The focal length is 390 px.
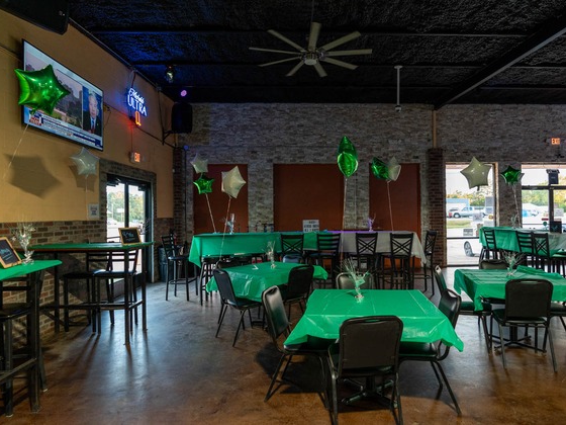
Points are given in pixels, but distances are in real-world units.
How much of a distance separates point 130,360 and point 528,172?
9.99 m

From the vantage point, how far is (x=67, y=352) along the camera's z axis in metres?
4.30

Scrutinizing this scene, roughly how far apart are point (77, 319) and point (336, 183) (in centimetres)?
617

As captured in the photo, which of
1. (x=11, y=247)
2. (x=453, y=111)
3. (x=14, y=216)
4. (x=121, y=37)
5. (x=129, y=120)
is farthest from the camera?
(x=453, y=111)

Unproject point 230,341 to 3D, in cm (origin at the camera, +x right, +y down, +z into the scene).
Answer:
(-58, 146, 450)

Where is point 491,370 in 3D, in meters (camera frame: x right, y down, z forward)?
(1.90, 1.43, 3.43)

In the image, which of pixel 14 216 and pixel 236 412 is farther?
pixel 14 216

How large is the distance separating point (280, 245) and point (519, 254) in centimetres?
440

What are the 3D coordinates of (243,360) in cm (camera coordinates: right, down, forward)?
(-38, 146, 391)

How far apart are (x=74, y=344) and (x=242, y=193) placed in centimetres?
565

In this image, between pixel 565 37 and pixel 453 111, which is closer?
pixel 565 37

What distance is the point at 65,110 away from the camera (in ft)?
17.0

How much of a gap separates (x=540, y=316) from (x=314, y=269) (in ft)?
8.49

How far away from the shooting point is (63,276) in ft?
16.2

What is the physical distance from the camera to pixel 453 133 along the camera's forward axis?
9.57 m

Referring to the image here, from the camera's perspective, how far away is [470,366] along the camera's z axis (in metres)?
3.53

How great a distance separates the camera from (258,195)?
31.7ft

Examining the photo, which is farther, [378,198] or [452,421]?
[378,198]

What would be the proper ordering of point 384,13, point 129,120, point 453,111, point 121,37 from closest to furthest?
point 384,13, point 121,37, point 129,120, point 453,111

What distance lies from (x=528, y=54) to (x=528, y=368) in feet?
16.1

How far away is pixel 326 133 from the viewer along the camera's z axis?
9.62 m

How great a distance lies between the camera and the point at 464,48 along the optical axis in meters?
6.28

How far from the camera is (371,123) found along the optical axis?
9619 millimetres
